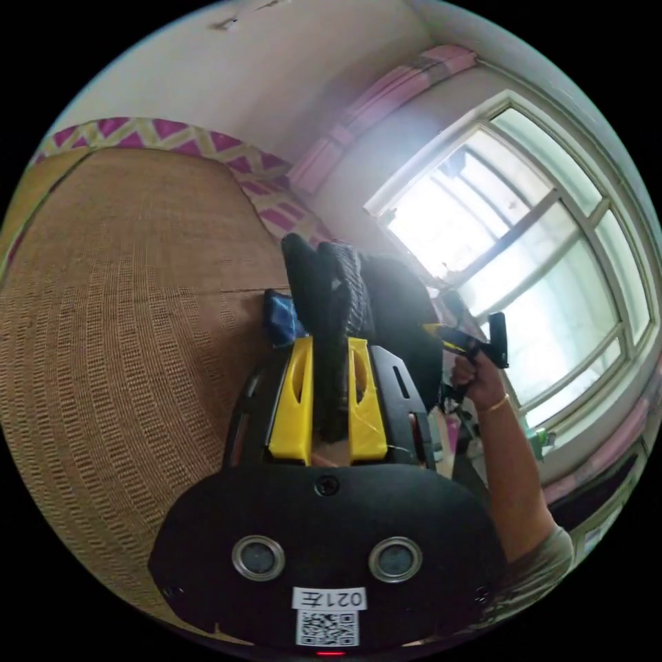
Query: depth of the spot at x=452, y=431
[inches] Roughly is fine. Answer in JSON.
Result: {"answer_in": 26}
